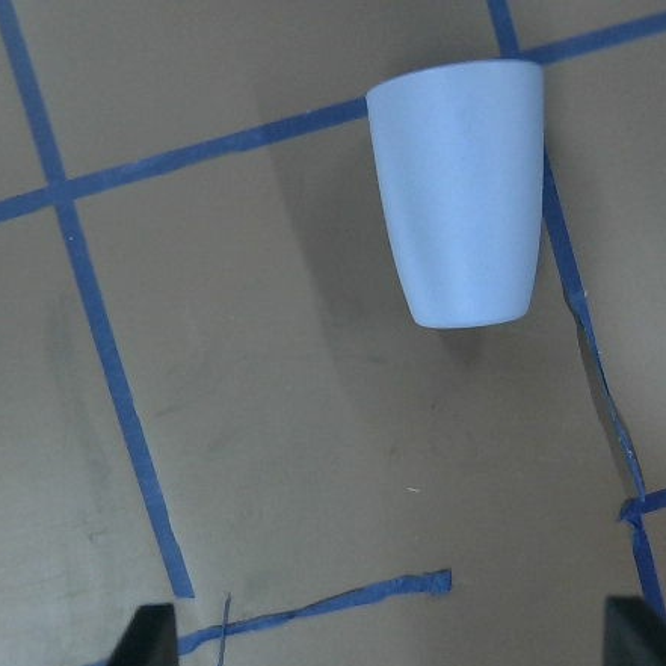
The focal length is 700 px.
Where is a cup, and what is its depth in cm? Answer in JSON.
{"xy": [456, 129], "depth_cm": 28.9}
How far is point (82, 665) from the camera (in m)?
0.364
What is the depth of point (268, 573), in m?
0.366
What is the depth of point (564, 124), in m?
0.358
